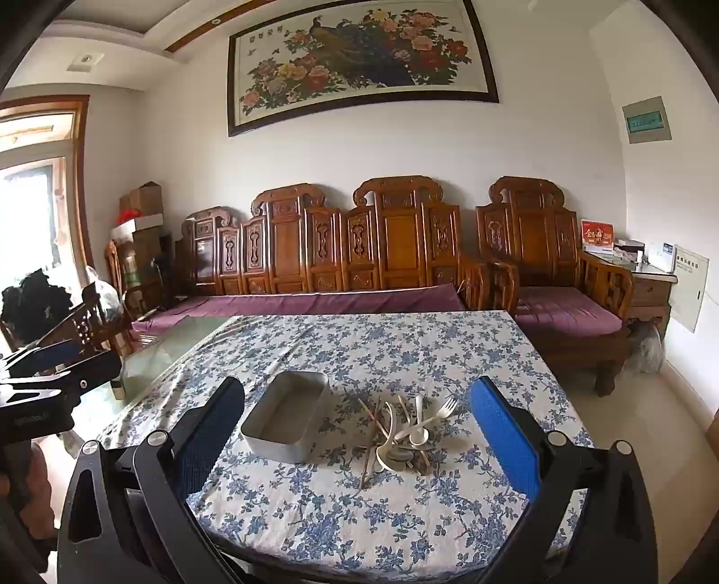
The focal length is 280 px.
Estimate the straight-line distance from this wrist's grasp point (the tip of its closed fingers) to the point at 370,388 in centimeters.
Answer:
49.5

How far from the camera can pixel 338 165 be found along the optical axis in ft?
5.100

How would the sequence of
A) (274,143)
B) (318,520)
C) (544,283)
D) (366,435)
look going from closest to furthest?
(318,520) → (366,435) → (544,283) → (274,143)

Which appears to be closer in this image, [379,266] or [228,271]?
[379,266]

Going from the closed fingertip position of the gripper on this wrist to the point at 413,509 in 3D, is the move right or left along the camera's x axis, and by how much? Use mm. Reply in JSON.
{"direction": "right", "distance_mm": 78}

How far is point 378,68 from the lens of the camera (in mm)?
1256

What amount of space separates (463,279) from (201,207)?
1.925 meters

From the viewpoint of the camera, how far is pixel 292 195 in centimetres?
162.3

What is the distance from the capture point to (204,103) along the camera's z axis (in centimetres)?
149.7

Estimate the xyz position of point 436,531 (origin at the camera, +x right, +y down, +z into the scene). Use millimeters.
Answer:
(105, 307, 268)

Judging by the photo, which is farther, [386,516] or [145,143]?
[145,143]

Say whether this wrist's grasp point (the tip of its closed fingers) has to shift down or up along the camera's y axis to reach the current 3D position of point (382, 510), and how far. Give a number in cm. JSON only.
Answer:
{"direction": "down", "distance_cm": 26.0}

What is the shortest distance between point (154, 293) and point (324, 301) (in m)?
1.350

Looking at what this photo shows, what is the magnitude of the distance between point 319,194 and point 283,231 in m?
0.329

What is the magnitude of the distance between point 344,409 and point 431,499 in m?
0.268

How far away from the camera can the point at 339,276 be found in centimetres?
164.7

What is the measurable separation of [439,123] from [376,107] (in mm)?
394

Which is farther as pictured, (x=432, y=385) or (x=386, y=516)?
(x=432, y=385)

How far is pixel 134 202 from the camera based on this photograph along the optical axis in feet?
5.254

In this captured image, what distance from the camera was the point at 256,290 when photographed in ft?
5.820

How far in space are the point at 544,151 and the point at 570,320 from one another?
1.108m

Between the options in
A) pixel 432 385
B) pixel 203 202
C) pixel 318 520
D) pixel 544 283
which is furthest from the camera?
pixel 203 202

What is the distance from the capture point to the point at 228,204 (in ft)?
5.780

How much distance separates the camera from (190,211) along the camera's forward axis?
1831mm

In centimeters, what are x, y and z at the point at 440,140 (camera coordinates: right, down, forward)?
(48.9, -96.5, 138.6)

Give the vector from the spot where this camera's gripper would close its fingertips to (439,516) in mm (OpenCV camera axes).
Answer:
(112, 261, 160)

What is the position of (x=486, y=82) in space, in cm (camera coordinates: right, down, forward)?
(79.5, -136.4, 115.6)
